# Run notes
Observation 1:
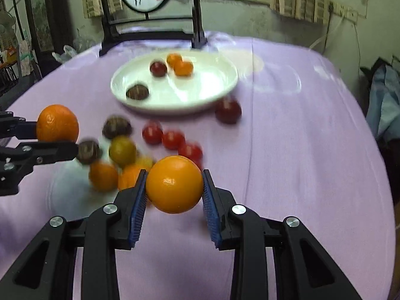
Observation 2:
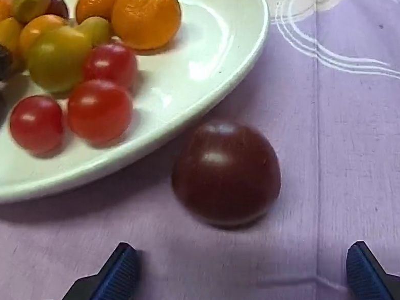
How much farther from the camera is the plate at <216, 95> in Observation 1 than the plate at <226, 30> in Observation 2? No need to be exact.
9cm
